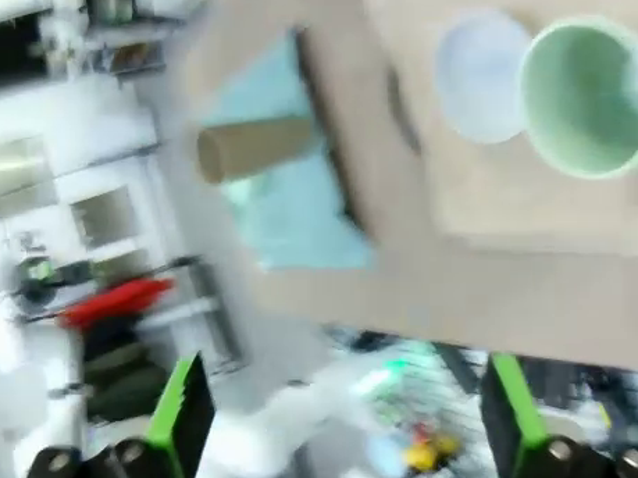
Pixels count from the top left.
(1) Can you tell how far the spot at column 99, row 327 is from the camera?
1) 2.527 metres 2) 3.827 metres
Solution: 2) 3.827 metres
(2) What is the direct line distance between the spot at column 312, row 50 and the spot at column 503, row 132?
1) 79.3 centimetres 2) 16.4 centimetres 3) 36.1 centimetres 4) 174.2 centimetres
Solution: 3) 36.1 centimetres
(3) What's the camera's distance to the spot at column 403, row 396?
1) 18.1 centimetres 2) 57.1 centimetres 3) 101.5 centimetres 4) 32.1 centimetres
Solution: 3) 101.5 centimetres
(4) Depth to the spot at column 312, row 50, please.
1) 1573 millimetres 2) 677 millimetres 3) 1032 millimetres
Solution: 2) 677 millimetres
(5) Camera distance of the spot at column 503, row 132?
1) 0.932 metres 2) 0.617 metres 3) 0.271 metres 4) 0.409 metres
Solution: 4) 0.409 metres
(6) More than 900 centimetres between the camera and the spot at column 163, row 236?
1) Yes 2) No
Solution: 2) No
